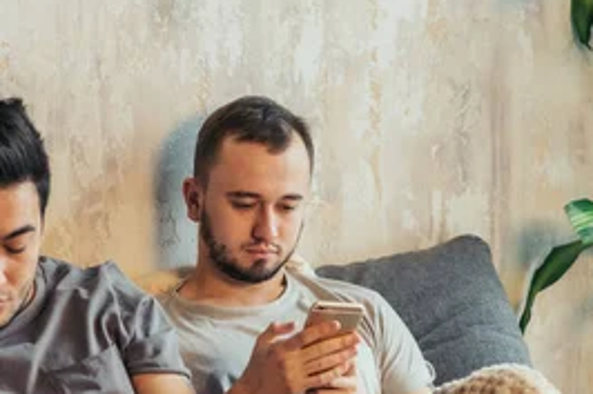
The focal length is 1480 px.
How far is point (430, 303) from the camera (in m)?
2.63
